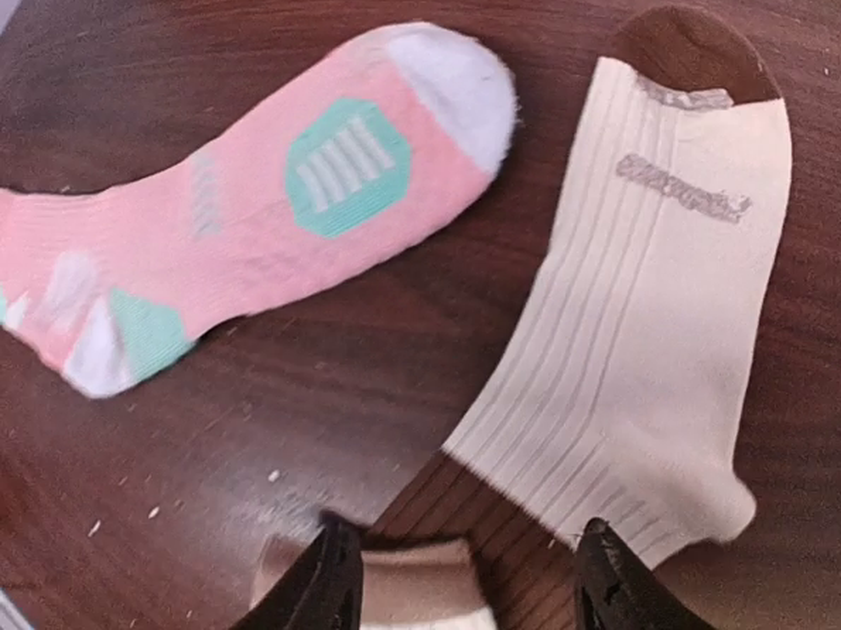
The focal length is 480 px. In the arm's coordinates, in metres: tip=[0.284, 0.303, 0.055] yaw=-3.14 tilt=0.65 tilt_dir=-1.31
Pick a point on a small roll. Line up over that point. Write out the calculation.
Small roll: at (419, 582)
Spot straight below the gripper: (497, 494)
Error right in the image ≈ -0.023 m
Error up in the image ≈ -0.028 m
Image right, in the arm's axes = (cos(yaw), sin(yaw)) = (cos(-3.14), sin(-3.14)) = (-1.000, -0.002)
Image up, in the arm's axes = (-sin(yaw), cos(yaw)) = (0.002, -1.000)
Move = error right × image right + error up × image up = -0.023 × (-1.000, -0.002) + (-0.028) × (0.002, -1.000) = (0.023, 0.028) m
Target = tip + move = (0.284, 0.303) + (0.023, 0.028) = (0.307, 0.331) m
Length of the move = √(0.023² + 0.028²) = 0.036 m
Lined up before the move (within 0.02 m)? 0.036 ≥ 0.02, so no
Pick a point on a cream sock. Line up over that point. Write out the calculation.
Cream sock: at (652, 318)
Spot straight below the gripper: (497, 494)
Error right in the image ≈ 0.049 m
Error up in the image ≈ 0.053 m
Image right, in the arm's axes = (cos(yaw), sin(yaw)) = (cos(-3.14), sin(-3.14)) = (-1.000, -0.002)
Image up, in the arm's axes = (-sin(yaw), cos(yaw)) = (0.002, -1.000)
Move = error right × image right + error up × image up = 0.049 × (-1.000, -0.002) + 0.053 × (0.002, -1.000) = (-0.049, -0.053) m
Target = tip + move = (0.284, 0.303) + (-0.049, -0.053) = (0.235, 0.250) m
Length of the move = √((-0.049)² + (-0.053)²) = 0.072 m
Lined up before the move (within 0.02 m)? 0.072 ≥ 0.02, so no
